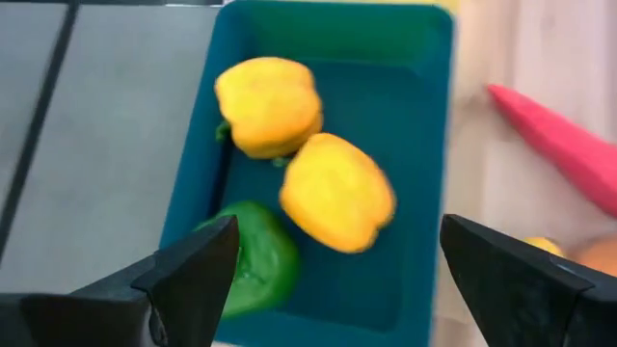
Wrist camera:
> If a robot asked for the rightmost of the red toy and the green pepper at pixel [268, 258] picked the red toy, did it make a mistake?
No.
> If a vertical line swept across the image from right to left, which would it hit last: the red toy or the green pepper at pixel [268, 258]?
The green pepper.
